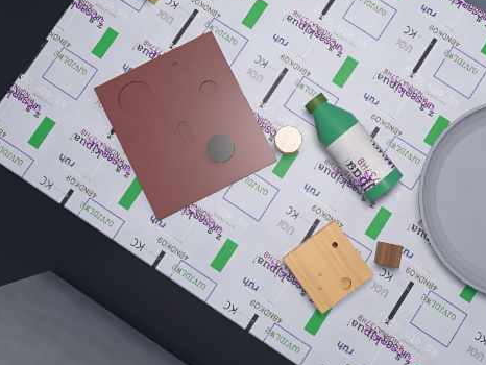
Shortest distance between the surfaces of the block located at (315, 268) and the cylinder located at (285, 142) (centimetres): 10.5
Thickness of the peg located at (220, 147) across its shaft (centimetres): 3.8
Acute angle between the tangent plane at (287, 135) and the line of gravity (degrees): 90
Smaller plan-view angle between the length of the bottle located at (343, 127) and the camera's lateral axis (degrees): 51
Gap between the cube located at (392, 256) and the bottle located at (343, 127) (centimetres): 5.4
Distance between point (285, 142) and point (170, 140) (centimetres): 15.7
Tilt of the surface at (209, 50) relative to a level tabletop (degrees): 0
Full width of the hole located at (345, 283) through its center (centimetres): 1.6
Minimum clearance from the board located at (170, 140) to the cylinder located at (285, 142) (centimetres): 0.6
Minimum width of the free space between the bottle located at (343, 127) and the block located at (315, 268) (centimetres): 5.0
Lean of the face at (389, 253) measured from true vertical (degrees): 90
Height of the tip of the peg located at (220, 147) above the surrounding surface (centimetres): 0.9
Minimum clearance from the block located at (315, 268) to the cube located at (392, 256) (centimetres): 1.1
